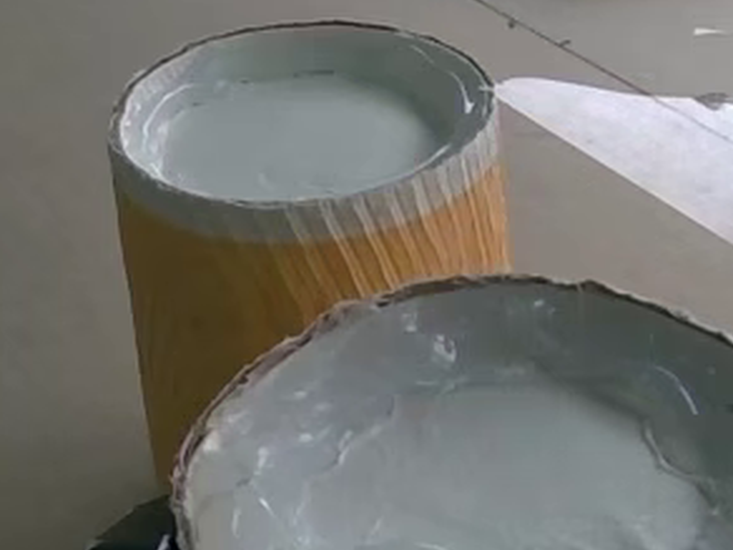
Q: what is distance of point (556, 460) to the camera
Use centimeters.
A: Around 8.3 centimeters.
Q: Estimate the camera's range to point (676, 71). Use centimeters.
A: Around 30.9 centimeters.
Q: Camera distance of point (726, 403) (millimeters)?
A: Around 82 millimeters.
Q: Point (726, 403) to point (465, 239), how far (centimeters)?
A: Around 5.9 centimeters.
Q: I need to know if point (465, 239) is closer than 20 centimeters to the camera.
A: Yes.
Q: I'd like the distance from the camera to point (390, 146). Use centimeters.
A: Around 14.0 centimeters.
